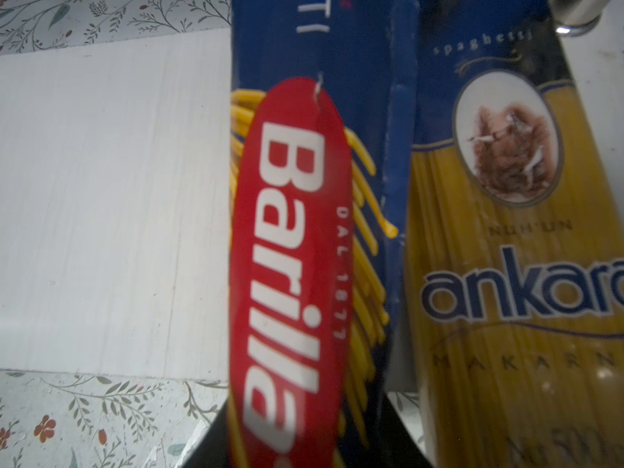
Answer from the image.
**Which one's further back, the spot at (216, 206) or the spot at (545, 228)?**
spot at (216, 206)

**farther from camera: the spot at (493, 369) than the spot at (57, 127)? (Y/N)**
N.

**For this image, is the spot at (215, 338) less than 7 cm away from the camera? (Y/N)**
N.

